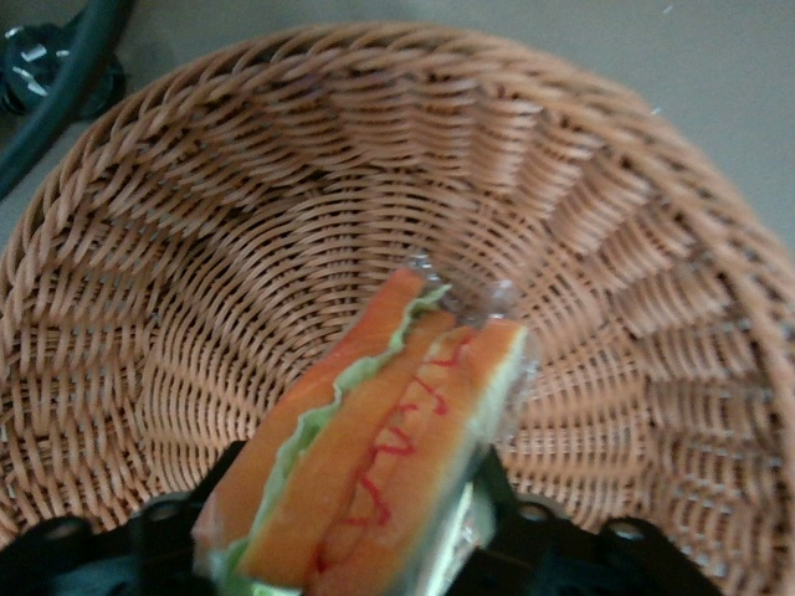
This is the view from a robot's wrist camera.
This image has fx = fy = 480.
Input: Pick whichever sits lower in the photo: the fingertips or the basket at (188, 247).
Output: The fingertips are lower in the photo.
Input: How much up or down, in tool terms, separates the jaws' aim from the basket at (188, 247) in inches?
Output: The TCP, moving up or down in the tool frame to center on the basket at (188, 247), needs to go 2.7 inches up.
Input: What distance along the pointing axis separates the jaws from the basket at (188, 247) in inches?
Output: The along-axis distance from the fingertips to the basket at (188, 247) works out to 1.8 inches.
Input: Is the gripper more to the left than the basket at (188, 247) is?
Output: no
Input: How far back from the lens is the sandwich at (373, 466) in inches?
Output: In camera coordinates, the sandwich at (373, 466) has a depth of 4.2 inches.
